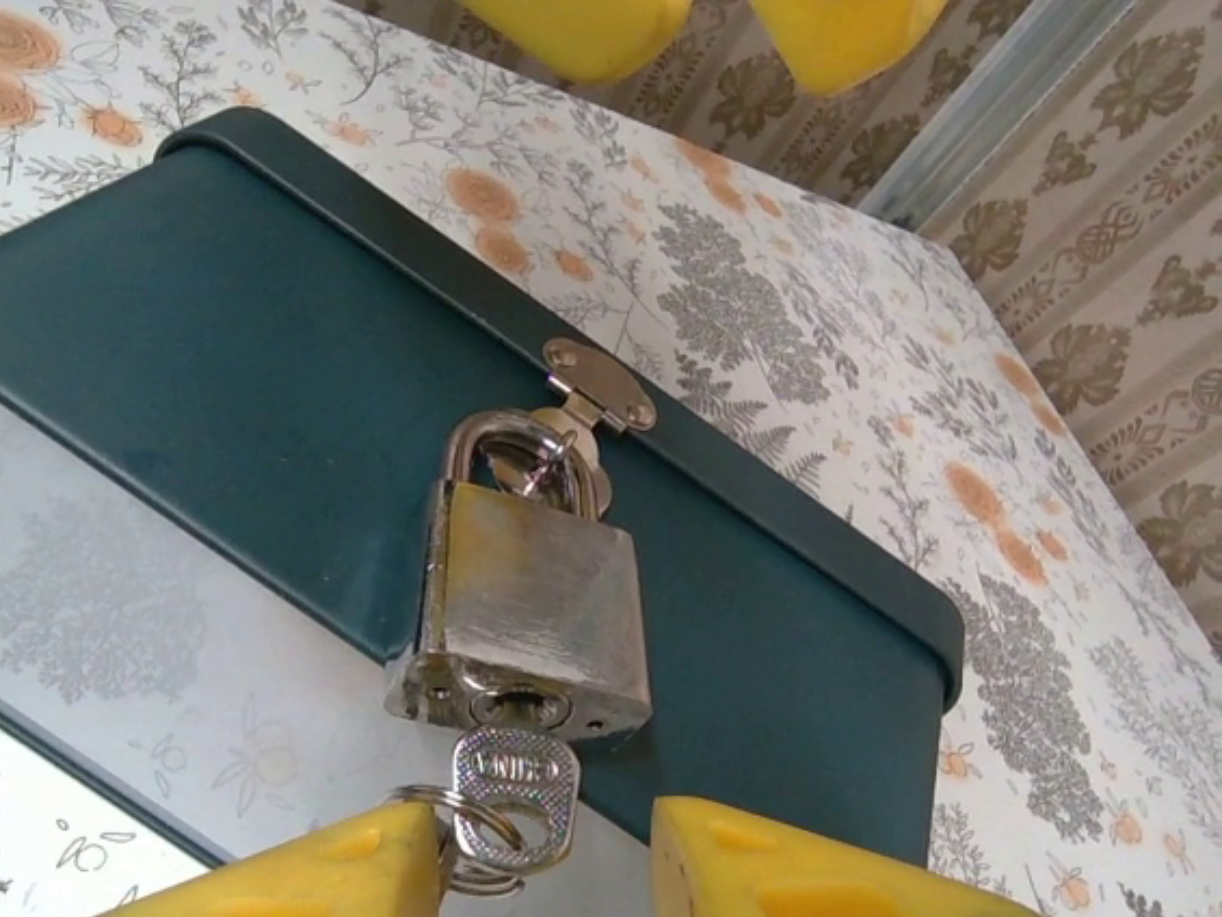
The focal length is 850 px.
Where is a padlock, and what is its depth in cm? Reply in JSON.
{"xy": [533, 628], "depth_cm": 9.5}
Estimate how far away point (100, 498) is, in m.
0.11
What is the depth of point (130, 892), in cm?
18.4
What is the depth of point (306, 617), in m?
0.11
